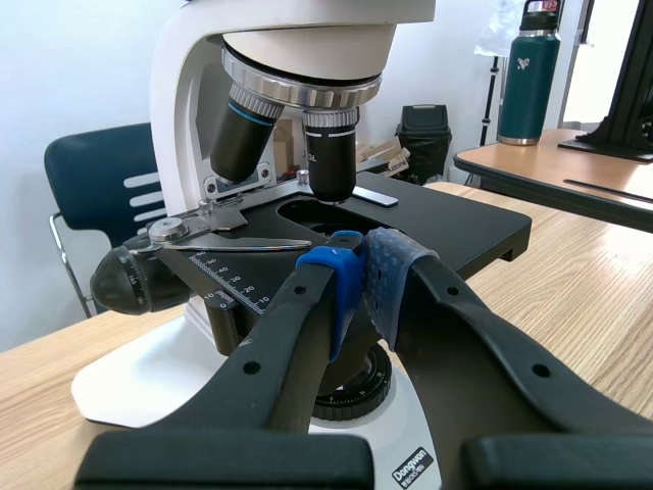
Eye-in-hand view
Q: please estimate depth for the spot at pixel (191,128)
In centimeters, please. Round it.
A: Approx. 22 centimeters.
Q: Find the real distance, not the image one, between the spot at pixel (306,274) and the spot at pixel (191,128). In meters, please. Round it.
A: Approx. 0.16 meters.
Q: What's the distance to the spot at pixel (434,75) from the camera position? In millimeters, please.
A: Approx. 2151 millimeters.
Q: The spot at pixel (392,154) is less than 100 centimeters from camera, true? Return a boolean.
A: False
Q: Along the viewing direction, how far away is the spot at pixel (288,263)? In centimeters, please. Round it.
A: Approx. 16 centimeters.
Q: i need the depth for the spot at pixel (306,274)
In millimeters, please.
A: Approx. 104 millimeters.
